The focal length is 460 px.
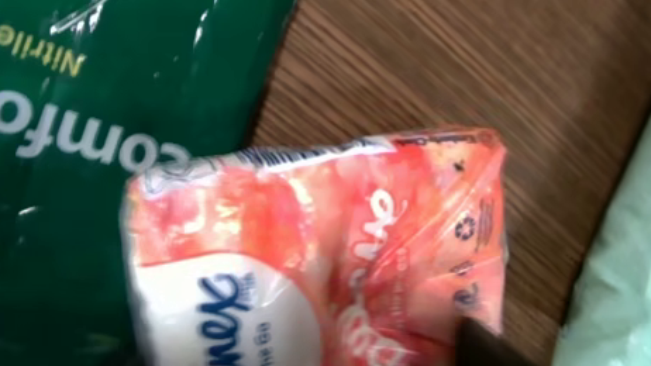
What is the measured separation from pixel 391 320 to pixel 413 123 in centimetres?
5.4

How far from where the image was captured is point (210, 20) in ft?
0.29

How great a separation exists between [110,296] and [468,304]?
0.07 metres

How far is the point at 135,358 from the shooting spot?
7.3cm

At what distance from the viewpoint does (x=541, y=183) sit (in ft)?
0.42

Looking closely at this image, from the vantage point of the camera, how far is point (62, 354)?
0.280 ft

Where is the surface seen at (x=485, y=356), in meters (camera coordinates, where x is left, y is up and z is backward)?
(-0.027, -0.029, -0.078)

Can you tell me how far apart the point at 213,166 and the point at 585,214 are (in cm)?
11.2

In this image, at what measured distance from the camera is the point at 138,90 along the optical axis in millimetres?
85

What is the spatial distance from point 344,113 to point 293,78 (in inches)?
0.58

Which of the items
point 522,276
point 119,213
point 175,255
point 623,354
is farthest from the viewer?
point 522,276

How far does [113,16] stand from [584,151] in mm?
126

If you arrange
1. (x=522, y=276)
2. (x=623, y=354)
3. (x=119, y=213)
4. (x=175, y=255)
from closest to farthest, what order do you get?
1. (x=175, y=255)
2. (x=119, y=213)
3. (x=623, y=354)
4. (x=522, y=276)

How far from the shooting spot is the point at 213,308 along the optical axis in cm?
6.6

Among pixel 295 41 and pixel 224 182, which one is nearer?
pixel 224 182

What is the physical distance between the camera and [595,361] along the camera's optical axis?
0.11 metres

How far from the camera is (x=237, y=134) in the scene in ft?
0.31

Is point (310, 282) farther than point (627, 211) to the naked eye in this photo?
No

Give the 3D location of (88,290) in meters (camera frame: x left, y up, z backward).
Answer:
(0.045, -0.020, -0.086)

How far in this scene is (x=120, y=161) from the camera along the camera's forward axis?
84 mm

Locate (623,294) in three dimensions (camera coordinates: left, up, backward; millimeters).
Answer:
(-72, -27, -112)

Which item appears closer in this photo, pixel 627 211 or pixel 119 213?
pixel 119 213

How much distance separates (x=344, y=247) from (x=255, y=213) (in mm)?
16
